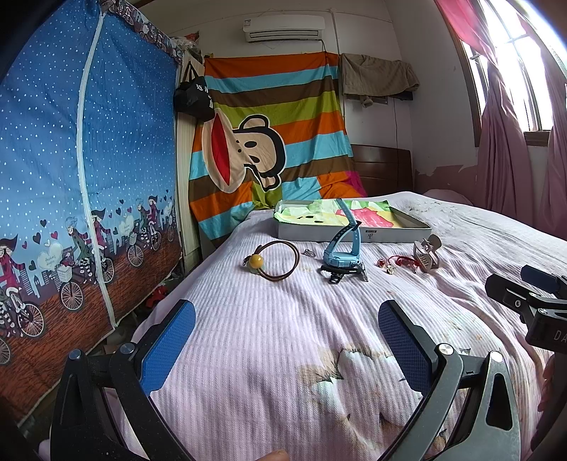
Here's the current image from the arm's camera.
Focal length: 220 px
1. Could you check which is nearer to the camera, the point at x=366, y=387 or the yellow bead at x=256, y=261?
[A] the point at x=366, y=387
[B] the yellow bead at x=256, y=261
A
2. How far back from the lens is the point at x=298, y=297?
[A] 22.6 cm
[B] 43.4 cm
A
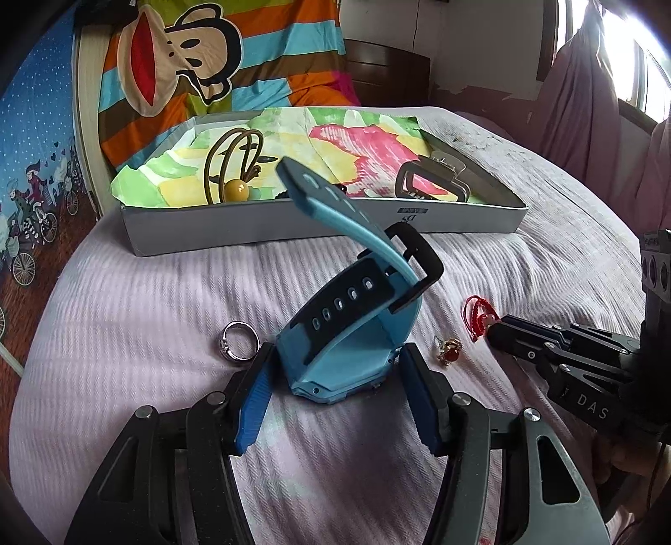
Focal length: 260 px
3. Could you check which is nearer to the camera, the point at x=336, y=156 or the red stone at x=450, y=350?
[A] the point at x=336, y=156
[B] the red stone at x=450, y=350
B
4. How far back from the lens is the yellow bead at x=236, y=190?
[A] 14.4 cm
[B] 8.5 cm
A
